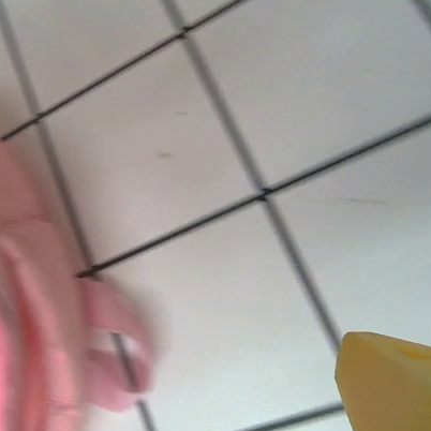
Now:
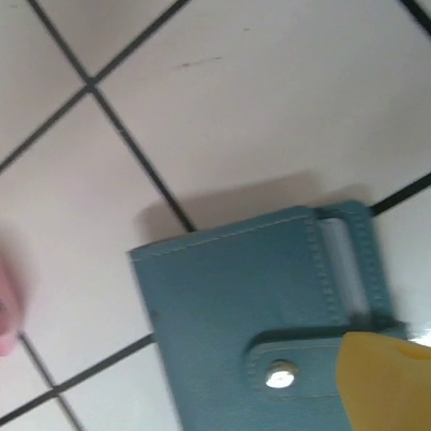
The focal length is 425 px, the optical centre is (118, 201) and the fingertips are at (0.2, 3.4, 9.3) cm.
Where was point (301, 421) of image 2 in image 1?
out of view
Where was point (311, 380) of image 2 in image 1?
out of view
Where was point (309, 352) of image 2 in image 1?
out of view
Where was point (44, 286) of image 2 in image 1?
[174, 354]
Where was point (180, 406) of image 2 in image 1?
out of view
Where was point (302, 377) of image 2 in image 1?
out of view
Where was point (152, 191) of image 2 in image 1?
[301, 297]
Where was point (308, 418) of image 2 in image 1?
out of view
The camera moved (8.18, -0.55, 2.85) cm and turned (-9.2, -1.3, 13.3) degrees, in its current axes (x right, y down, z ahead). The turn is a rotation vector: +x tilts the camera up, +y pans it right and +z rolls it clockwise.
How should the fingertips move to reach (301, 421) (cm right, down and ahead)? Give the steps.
Match in image 1: out of view, so can't triangulate
Estimated depth ~ 14.2 cm
Right of the camera = (x - centre x) * depth / focal length = (301 - 118) * 14.2 / 425 = 6.1 cm
Down from the camera = (y - centre y) * depth / focal length = (421 - 201) * 14.2 / 425 = 7.4 cm
Offset = (right, down, depth) - fingertips = (6.1, 7.4, 14.2) - (0.2, 3.4, 9.3) = (5.9, 4.0, 4.9) cm
Between the fingers? no
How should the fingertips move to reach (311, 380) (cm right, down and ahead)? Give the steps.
Match in image 1: out of view, so can't triangulate
Estimated depth ~ 13.9 cm
Right of the camera = (x - centre x) * depth / focal length = (311 - 118) * 13.9 / 425 = 6.3 cm
Down from the camera = (y - centre y) * depth / focal length = (380 - 201) * 13.9 / 425 = 5.9 cm
Offset = (right, down, depth) - fingertips = (6.3, 5.9, 13.9) - (0.2, 3.4, 9.3) = (6.1, 2.5, 4.6) cm
Between the fingers? no
